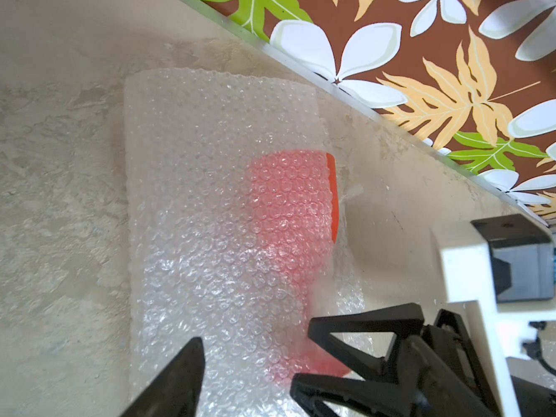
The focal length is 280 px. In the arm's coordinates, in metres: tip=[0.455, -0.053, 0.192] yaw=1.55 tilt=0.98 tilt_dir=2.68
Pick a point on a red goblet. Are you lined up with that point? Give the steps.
Red goblet: at (287, 203)
Where the gripper would land, going straight down: (191, 332)
Gap right in the image ≈ 0.057 m
Gap up in the image ≈ 0.099 m
Image right, in the arm's axes = (cos(yaw), sin(yaw)) = (cos(1.55), sin(1.55)) = (0.021, 1.000)
Image up, in the arm's axes = (-sin(yaw), cos(yaw)) = (-1.000, 0.021)
Move = gap right × image right + gap up × image up = 0.057 × (0.021, 1.000) + 0.099 × (-1.000, 0.021) = (-0.098, 0.059) m
New position = tip + move = (0.455, -0.053) + (-0.098, 0.059) = (0.357, 0.006) m
Distance to move = √((-0.098)² + 0.059²) = 0.114 m
Lined up (within 0.02 m)? 0.114 ≥ 0.02, so no
